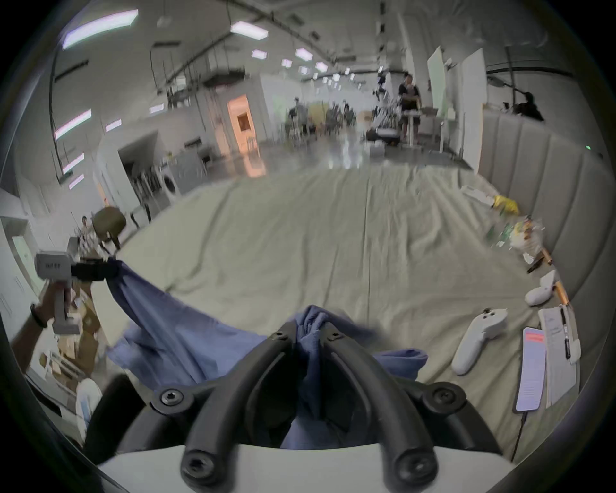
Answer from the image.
The distance from the camera to the point at (252, 118) comes out to 579 centimetres.
When the point at (360, 125) and the point at (309, 209) are compared by distance to the camera, the closer is the point at (309, 209).
The distance from the camera to the point at (195, 211) is 83 centimetres.
From the point at (252, 118) to the point at (195, 211) it is 708 centimetres.
The estimated depth of the point at (300, 114) from the camera is 483 centimetres.
